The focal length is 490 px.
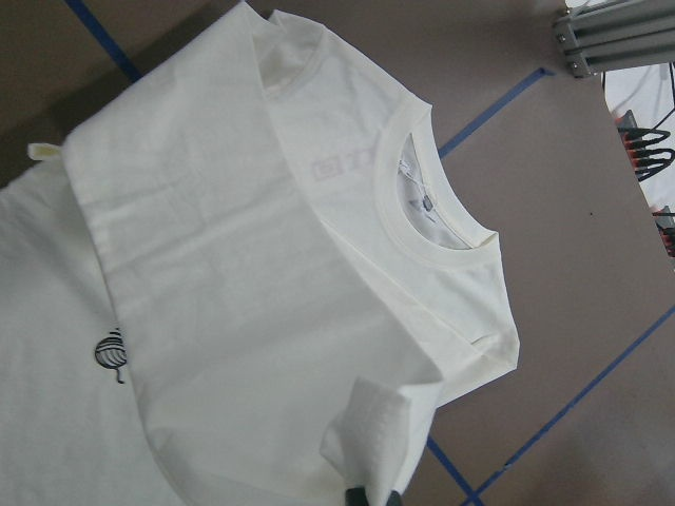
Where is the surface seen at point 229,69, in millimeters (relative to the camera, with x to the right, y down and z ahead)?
(-92, -159, 417)

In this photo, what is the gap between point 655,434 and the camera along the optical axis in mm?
729

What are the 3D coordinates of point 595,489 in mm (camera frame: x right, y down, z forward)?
(373, 339, 708)

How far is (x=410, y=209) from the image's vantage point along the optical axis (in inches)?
20.05

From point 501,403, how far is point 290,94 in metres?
0.445

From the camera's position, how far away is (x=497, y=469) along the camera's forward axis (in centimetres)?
63.2

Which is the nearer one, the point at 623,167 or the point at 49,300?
the point at 49,300

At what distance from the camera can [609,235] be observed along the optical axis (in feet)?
2.014

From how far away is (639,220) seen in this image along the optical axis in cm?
62.6

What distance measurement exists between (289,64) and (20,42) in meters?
0.208

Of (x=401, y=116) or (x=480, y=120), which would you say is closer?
(x=401, y=116)

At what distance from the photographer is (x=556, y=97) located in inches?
21.34

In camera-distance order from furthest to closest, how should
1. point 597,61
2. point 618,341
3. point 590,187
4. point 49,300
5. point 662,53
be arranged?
point 618,341
point 590,187
point 597,61
point 662,53
point 49,300

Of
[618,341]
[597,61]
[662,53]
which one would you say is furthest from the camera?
[618,341]

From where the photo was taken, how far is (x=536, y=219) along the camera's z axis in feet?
1.869

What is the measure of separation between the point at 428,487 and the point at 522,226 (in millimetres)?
335

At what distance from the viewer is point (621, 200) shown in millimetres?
608

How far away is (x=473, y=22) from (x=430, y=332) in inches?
12.86

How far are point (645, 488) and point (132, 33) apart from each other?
2.979ft

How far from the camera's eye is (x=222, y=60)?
414mm

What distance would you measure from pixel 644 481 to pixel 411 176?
0.630 m

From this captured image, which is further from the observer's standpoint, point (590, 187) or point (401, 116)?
point (590, 187)

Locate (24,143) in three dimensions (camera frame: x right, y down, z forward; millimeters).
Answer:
(-245, -88, 383)
